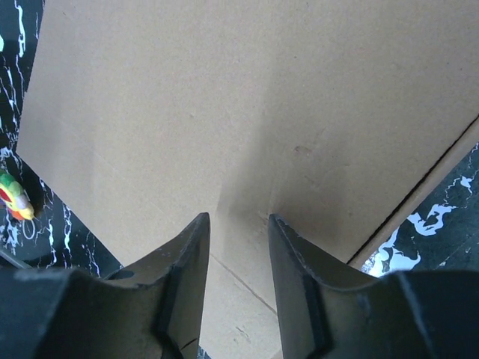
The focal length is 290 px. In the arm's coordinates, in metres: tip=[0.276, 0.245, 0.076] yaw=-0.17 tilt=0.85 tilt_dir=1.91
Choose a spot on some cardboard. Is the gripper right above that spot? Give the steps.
Cardboard: pixel (322, 114)
Where the gripper would land: (246, 217)
Offset right in the picture ≈ 0.039 m
Offset up in the picture ≈ 0.051 m
Picture right, in the arm's axes = (cos(yaw), sin(yaw)) = (cos(-0.17), sin(-0.17)) = (0.986, -0.169)
Picture up, in the arm's axes = (-sin(yaw), cos(yaw)) = (0.169, 0.986)
Move = offset right · picture right + offset up · picture up = 0.039 · (0.986, -0.169) + 0.051 · (0.169, 0.986) = (0.047, 0.044) m
New position = tip + move = (0.276, 0.245) + (0.047, 0.044) = (0.323, 0.289) m
Length of the move = √(0.047² + 0.044²) = 0.064 m
Lined up (within 0.02 m)? 0.064 ≥ 0.02, so no
